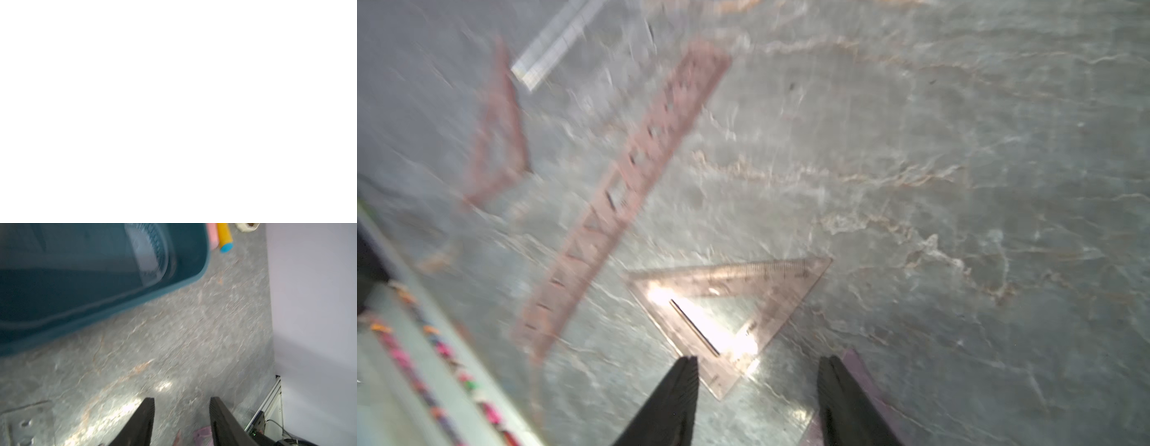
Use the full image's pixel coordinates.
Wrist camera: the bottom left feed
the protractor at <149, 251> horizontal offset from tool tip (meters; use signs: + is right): -0.042
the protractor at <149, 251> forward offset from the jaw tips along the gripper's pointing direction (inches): 5.6
